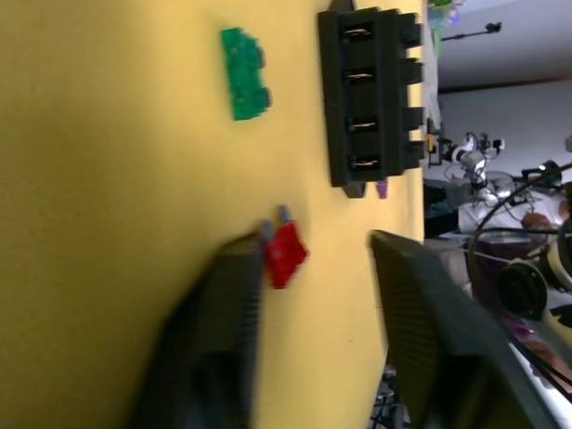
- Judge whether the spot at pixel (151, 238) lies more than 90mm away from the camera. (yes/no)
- No.
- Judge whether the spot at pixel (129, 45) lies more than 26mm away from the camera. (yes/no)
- Yes.
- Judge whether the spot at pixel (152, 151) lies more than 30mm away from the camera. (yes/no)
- Yes.
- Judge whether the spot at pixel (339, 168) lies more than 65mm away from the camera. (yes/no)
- Yes.
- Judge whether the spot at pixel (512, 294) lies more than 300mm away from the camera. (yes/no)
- Yes.
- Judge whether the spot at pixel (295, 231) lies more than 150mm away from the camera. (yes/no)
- No.
